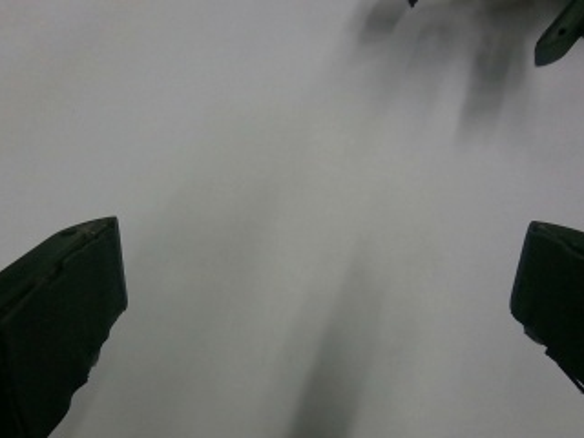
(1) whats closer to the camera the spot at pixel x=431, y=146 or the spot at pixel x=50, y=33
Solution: spot at pixel x=431, y=146
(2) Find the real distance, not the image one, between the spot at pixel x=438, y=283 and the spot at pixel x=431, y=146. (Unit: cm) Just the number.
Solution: 8.4
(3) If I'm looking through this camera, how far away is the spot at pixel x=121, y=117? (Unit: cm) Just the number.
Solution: 22.9
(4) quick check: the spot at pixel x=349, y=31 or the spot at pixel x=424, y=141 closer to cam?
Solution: spot at pixel x=424, y=141
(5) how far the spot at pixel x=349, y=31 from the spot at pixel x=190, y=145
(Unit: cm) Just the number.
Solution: 14.4
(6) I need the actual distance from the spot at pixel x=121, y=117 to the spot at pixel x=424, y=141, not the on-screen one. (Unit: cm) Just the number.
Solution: 17.7
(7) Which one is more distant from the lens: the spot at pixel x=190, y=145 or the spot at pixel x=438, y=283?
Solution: spot at pixel x=190, y=145
